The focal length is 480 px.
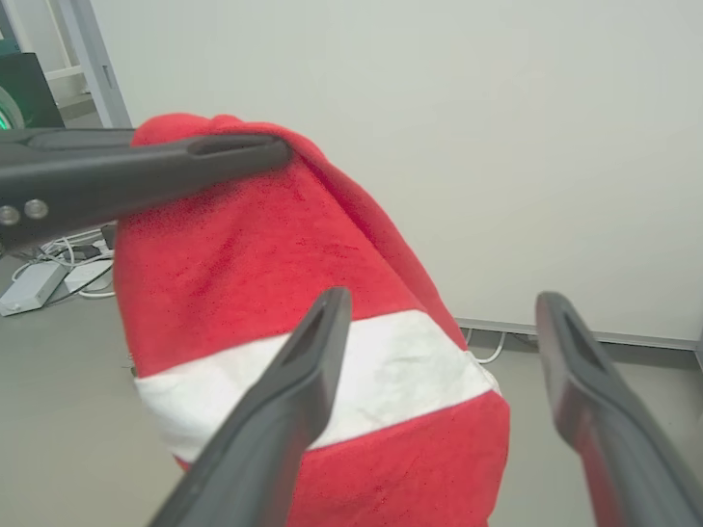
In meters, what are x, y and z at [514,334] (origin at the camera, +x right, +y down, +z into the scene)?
(0.310, 0.137, 0.861)

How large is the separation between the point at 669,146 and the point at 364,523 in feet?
2.024

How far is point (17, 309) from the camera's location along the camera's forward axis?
1203mm

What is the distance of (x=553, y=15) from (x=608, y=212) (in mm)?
271

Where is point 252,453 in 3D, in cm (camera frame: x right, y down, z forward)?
(-1.4, 2.8, 7.1)

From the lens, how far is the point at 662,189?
0.573 m

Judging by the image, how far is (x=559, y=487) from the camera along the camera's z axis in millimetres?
590

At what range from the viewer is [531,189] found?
2.124 feet

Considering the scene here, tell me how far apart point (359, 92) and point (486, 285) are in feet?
1.171

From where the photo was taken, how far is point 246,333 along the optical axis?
0.464 feet

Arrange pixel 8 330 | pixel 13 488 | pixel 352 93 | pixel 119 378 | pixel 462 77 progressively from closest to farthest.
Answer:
pixel 462 77 < pixel 352 93 < pixel 13 488 < pixel 119 378 < pixel 8 330

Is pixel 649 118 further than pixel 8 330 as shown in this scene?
No

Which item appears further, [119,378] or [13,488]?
[119,378]

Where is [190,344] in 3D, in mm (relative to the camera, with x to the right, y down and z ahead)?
(-44, 22, 140)

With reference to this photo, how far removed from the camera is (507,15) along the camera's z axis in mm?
553

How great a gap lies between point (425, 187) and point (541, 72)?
230 mm

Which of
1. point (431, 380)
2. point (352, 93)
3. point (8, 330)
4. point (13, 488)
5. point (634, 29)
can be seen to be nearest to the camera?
point (431, 380)

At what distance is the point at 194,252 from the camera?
0.143 m

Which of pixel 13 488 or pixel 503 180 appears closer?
pixel 503 180

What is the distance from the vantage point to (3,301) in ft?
3.989

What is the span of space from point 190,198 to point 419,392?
0.090m

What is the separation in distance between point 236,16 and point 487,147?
38.9cm

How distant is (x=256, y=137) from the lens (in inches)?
5.83
